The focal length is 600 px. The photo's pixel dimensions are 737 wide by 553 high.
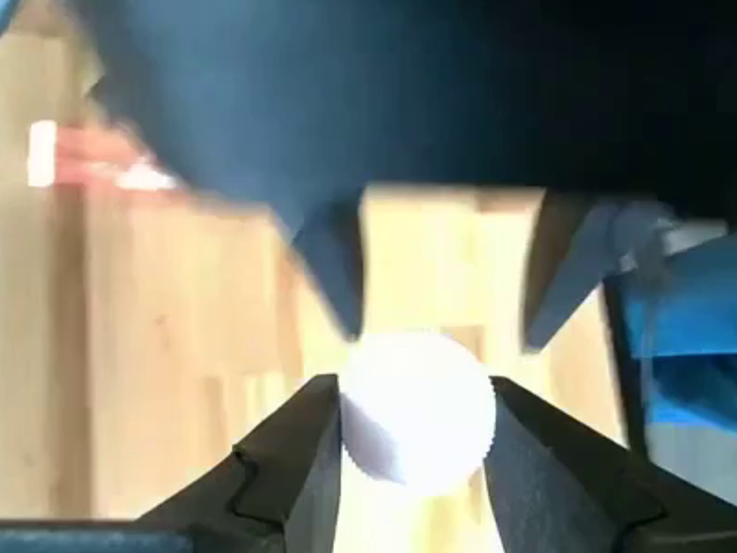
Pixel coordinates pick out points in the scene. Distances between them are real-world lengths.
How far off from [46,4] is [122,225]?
4.45 inches

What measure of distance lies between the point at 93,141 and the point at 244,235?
8.2 cm

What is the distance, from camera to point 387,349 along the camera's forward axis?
0.095m

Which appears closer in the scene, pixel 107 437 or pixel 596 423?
pixel 107 437

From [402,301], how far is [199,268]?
4.44 inches

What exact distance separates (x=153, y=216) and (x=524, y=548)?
24.9cm

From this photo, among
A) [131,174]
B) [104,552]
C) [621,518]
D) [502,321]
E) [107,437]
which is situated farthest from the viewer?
[502,321]

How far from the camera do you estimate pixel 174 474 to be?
0.266 meters

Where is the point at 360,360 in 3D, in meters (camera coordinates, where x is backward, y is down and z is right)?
(-0.096, 0.014, -0.001)

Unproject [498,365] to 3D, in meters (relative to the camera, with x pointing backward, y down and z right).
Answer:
(-0.356, 0.054, 0.078)

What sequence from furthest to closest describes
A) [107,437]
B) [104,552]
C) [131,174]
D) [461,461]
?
[131,174], [107,437], [461,461], [104,552]

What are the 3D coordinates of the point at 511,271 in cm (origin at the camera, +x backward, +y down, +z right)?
(-37.5, -0.3, 8.9)

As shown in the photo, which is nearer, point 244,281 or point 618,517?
point 618,517

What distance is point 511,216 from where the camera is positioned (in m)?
0.385

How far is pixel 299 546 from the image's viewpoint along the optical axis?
6.2 centimetres

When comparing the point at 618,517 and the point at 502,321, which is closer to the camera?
the point at 618,517

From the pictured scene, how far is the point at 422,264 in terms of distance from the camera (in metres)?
0.349

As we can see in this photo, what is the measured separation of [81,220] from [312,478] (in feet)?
0.804

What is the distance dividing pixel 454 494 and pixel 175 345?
0.169 m

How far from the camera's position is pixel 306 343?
0.307 metres

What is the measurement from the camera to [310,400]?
3.58 inches

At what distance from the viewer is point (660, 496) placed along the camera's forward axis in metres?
0.063

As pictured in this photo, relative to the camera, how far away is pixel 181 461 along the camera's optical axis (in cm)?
26.9
